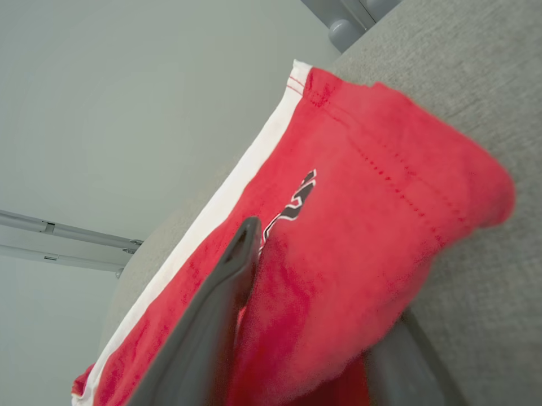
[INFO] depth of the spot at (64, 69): 47.9 cm.
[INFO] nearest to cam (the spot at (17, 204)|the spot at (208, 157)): The spot at (208, 157).
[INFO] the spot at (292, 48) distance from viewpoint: 45.2 cm.
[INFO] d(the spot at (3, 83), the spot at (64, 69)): 12.3 cm.
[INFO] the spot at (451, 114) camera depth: 10.0 cm.
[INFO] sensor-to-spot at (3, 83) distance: 49.3 cm.
